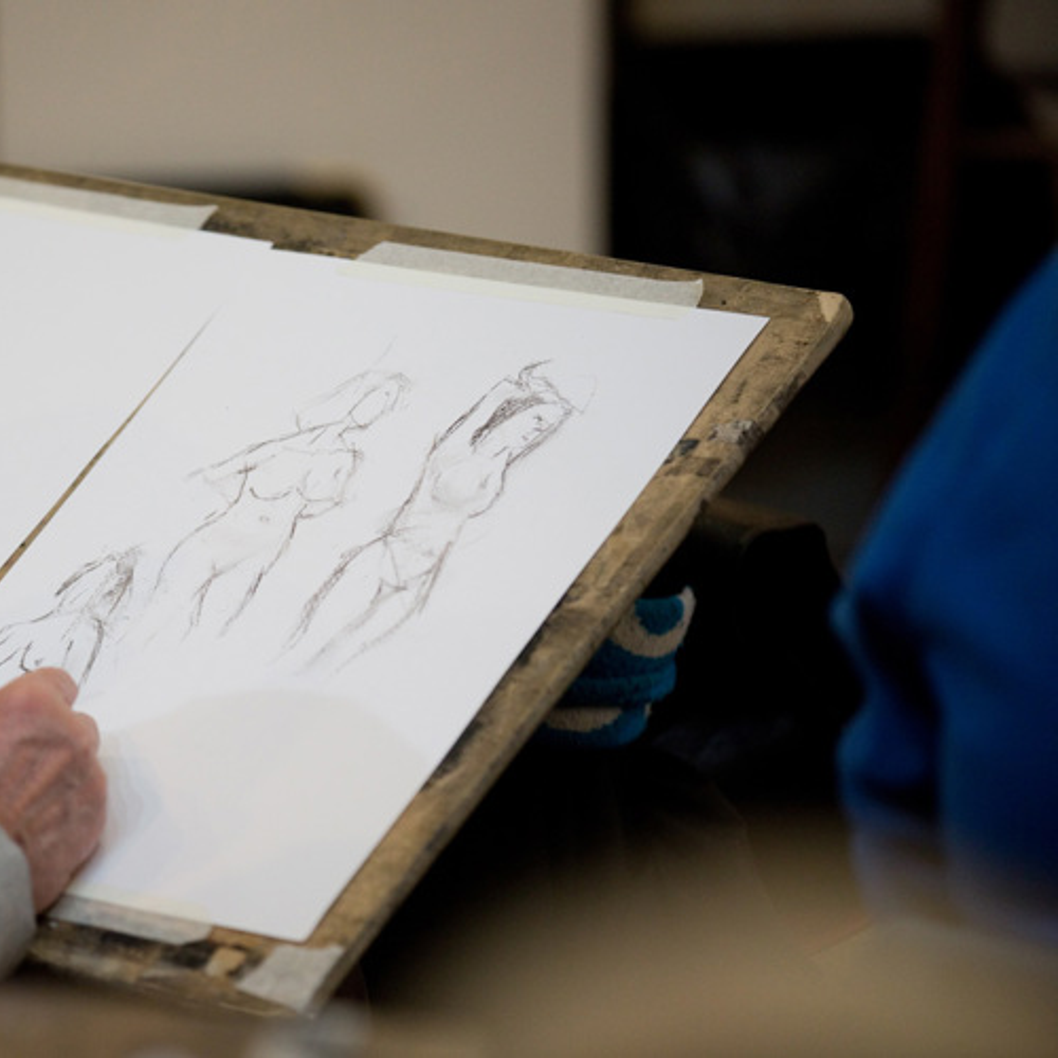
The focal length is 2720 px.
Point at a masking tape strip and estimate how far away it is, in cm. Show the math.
Location: (540, 278)
Edges: (362, 257), (701, 299)
Size in pixels = sqrt((701 - 362)^2 + (299 - 257)^2) = 342 px
True size ≈ 18.3 cm
Depth = focal length * true size / size in pixels = 2720 * 18.3 / 342 = 145.5 cm
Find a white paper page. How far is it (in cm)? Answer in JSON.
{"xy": [316, 572], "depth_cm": 137.1}
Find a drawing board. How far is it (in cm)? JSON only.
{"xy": [166, 517], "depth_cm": 141.8}
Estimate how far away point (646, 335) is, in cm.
141.1
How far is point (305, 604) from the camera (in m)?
1.36
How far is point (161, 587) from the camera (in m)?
1.39
